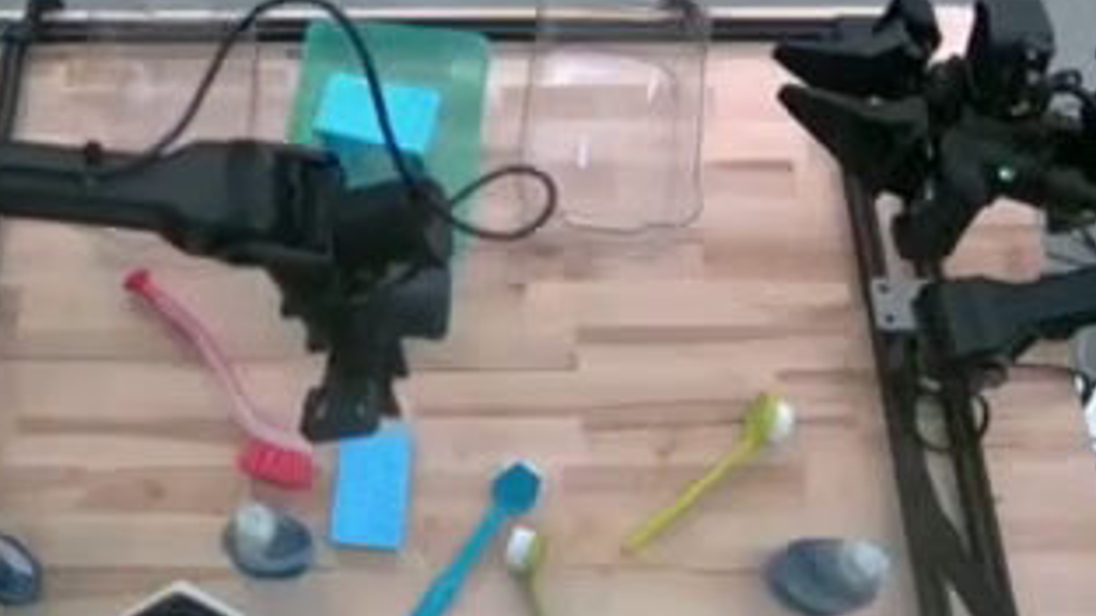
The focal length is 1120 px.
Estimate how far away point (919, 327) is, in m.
0.930
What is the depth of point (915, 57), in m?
0.652
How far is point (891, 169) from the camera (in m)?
0.603
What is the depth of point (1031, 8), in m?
0.591
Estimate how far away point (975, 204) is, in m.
0.562
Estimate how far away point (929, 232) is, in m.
0.578
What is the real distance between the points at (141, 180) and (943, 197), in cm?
44.8
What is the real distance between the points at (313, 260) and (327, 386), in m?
0.120
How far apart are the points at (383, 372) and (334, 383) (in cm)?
4.4
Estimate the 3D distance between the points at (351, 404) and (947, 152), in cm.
39.9
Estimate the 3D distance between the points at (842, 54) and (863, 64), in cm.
1.6
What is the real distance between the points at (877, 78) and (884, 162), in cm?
7.2
